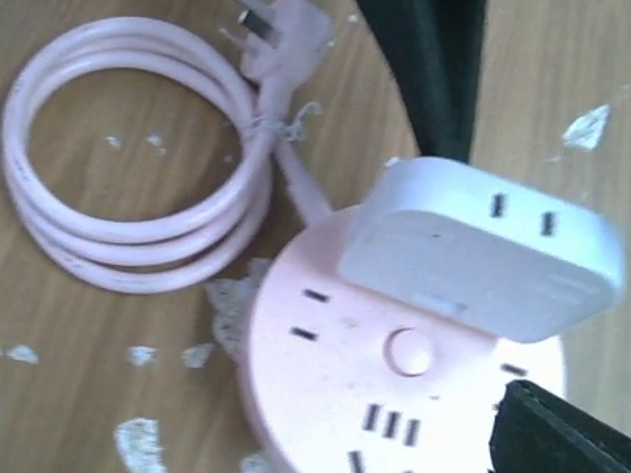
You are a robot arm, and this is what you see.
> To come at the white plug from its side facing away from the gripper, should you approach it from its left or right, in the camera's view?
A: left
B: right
B: right
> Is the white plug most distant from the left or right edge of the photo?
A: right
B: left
B: left
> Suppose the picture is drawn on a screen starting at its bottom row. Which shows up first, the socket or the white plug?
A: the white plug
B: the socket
B: the socket
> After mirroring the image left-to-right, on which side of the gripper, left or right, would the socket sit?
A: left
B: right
A: left
